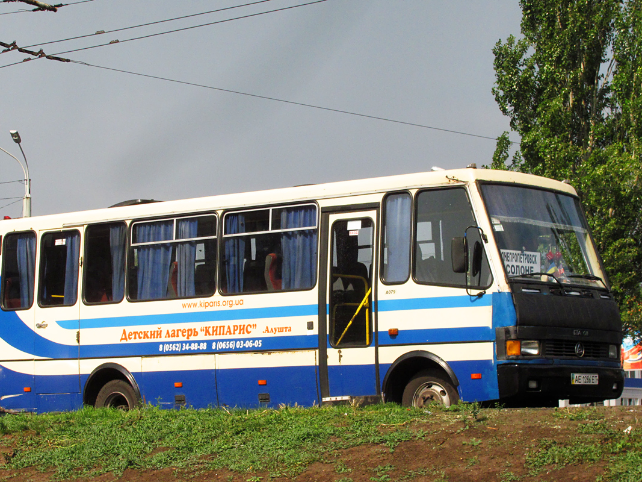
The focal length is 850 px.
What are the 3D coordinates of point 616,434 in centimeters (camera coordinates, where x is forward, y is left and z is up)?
(688, -239, -157)

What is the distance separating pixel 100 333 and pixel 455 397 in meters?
5.74

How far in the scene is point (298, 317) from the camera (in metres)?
10.9

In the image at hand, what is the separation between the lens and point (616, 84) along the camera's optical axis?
25662 mm

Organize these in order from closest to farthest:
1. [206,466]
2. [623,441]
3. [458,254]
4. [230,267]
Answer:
[623,441]
[206,466]
[458,254]
[230,267]

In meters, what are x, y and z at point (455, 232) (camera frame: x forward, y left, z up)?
(9.90, -1.56, 0.10)

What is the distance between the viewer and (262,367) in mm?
11117

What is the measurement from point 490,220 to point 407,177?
4.13 feet

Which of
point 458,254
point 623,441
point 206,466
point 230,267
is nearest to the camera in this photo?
point 623,441

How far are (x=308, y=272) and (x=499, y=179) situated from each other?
8.78ft

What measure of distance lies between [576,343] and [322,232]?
3407mm

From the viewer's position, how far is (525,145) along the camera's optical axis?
84.4 feet

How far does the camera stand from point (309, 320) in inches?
423

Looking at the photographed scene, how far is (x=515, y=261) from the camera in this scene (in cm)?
955

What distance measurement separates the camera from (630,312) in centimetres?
2502

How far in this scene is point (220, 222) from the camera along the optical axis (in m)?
12.0

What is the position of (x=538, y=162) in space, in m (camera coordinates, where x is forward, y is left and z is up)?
(25.81, -6.60, 2.37)

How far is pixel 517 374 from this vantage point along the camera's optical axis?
356 inches

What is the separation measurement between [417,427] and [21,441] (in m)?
4.71

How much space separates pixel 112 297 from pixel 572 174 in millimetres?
15986

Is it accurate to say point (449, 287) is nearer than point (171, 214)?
Yes

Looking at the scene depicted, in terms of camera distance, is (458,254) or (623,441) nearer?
(623,441)

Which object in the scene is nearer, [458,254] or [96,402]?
[458,254]
